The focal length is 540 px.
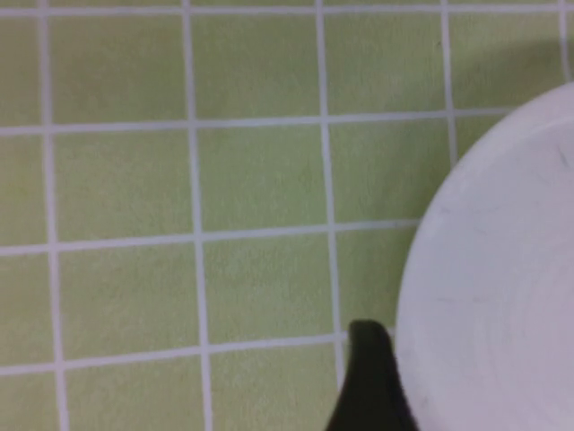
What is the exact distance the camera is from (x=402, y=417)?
0.08 meters

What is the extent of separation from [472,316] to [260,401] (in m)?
0.09

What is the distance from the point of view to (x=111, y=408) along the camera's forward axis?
19.7 centimetres

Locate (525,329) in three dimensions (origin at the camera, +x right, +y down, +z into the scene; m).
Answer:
(0.096, 0.041, 0.218)

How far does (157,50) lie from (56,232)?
0.248 feet

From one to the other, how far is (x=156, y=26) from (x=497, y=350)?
0.18 metres

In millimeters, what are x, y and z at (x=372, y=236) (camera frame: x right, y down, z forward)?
(35, 4, 215)

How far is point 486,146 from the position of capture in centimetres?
20.9

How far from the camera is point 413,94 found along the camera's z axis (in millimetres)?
218

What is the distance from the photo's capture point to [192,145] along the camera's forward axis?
0.20 metres

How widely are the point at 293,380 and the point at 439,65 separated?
0.14 m

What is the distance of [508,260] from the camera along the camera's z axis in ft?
0.71

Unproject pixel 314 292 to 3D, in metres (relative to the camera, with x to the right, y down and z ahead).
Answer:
(0.012, 0.025, 0.210)

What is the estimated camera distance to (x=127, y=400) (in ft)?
0.65

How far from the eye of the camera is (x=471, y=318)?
21.3 cm

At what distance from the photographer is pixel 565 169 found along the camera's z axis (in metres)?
0.22

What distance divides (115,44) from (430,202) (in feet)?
0.43

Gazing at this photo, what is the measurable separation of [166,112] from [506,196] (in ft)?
0.44
